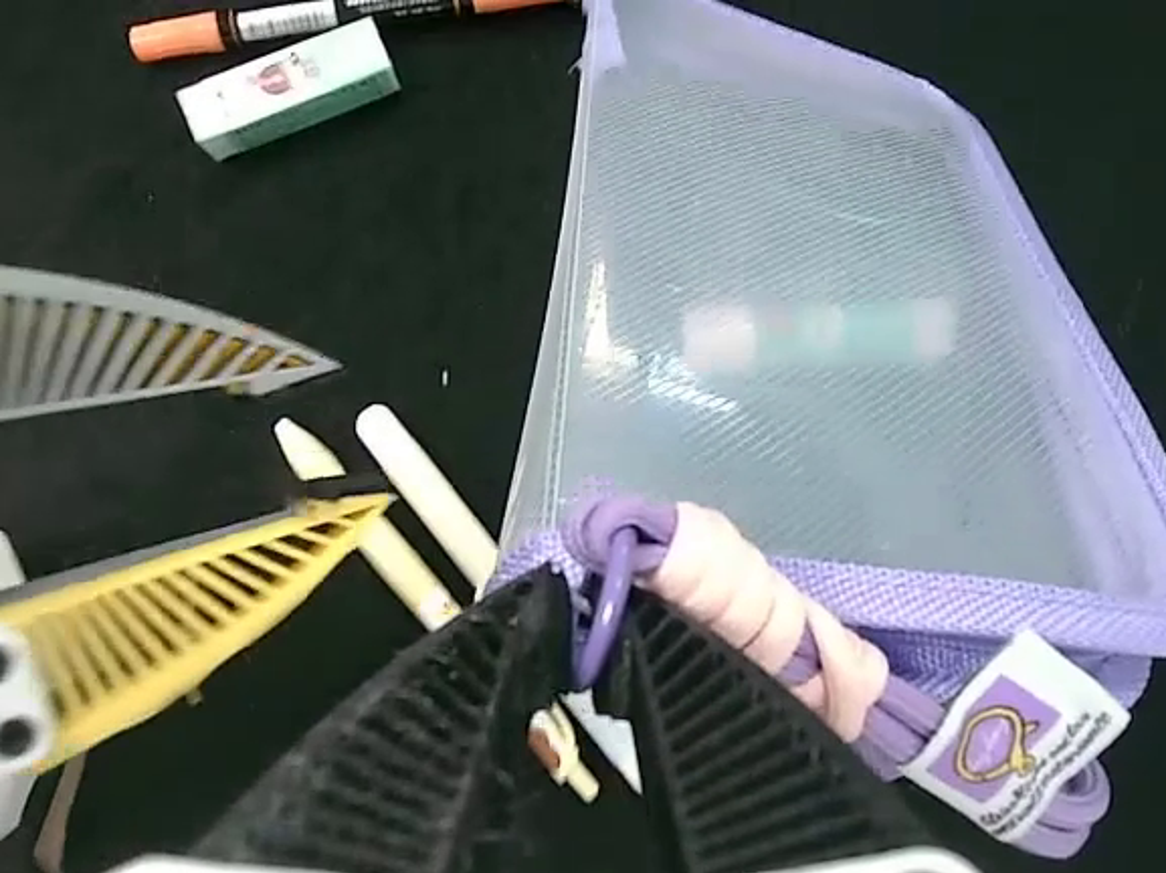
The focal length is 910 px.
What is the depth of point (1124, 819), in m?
0.294
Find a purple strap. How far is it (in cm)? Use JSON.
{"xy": [617, 536], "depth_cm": 12.8}
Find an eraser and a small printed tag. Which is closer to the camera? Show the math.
Eraser: pixel (334, 71), depth ~ 27.0 cm
Small printed tag: pixel (1035, 718), depth ~ 16.1 cm
Comparison: 16.1 < 27.0
Closer: small printed tag
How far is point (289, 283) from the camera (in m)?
0.278
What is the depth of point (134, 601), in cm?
13.7
